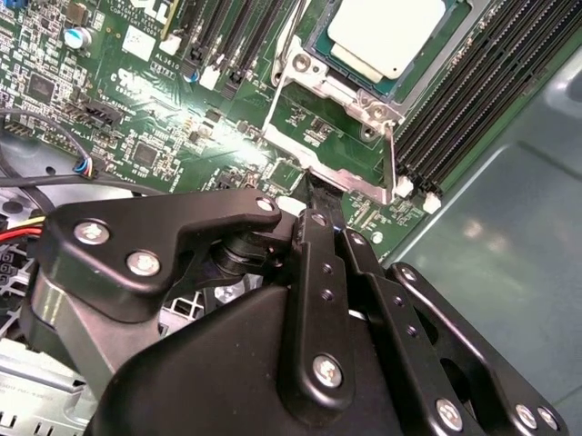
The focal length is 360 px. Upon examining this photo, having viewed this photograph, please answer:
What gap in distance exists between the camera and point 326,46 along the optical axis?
169mm

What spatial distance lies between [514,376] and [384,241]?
0.144 m

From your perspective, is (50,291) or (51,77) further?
(51,77)

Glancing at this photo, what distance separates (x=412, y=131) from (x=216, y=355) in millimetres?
168

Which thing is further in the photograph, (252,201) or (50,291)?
(252,201)

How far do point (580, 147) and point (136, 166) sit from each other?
219 mm

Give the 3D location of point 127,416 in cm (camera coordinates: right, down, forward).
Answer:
(-2.2, 2.8, 4.9)

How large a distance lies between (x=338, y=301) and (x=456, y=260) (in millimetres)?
128

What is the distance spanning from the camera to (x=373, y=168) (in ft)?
0.681

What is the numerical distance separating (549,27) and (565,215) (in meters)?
0.094

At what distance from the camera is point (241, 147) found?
0.200 meters

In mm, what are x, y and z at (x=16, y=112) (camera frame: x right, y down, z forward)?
(-144, -55, 188)

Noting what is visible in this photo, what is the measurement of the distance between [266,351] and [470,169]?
0.182 metres

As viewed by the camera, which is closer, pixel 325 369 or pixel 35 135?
pixel 325 369

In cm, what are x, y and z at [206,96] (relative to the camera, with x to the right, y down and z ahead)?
(-4.3, -6.2, 18.6)

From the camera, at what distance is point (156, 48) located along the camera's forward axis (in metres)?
0.174

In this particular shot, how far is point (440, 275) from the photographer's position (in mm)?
195

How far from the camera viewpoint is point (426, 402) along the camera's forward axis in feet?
0.216

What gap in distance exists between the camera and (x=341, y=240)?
127 millimetres

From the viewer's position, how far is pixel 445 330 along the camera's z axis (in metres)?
0.104

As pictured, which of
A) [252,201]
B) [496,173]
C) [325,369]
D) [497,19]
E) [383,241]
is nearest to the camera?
[325,369]

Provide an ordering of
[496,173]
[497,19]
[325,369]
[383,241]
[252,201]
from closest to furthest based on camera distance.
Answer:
[325,369] < [252,201] < [497,19] < [496,173] < [383,241]

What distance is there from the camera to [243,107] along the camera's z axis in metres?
0.189
